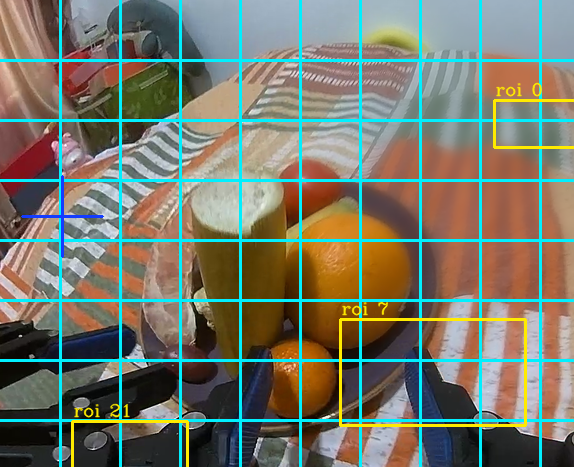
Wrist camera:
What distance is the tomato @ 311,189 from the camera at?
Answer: 0.225 meters
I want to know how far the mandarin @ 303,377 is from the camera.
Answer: 0.133 meters
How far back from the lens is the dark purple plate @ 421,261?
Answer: 0.187 meters
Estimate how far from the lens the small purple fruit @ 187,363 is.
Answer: 0.171 meters
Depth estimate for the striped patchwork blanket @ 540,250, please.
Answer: 0.184 meters
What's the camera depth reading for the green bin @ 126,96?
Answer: 1.304 meters
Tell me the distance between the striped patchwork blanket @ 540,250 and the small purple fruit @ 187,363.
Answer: 0.234 meters
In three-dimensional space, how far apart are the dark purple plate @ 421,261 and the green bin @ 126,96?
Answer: 1.510 meters
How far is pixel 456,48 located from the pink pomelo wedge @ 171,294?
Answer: 1.268 meters
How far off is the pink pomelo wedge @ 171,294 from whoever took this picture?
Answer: 0.191 meters
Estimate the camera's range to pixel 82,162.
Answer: 0.892 meters
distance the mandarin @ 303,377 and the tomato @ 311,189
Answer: 0.128 meters
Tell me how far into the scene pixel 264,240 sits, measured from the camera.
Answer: 0.113 meters
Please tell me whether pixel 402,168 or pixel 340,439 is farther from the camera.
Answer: pixel 402,168
